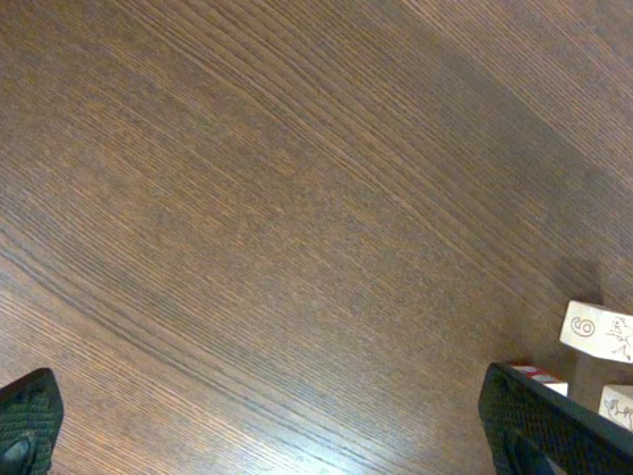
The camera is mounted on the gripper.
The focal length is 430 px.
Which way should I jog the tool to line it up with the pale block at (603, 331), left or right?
right

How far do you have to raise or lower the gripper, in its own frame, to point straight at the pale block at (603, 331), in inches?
3.9 in down

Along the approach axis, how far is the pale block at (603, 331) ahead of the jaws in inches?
5.8 in

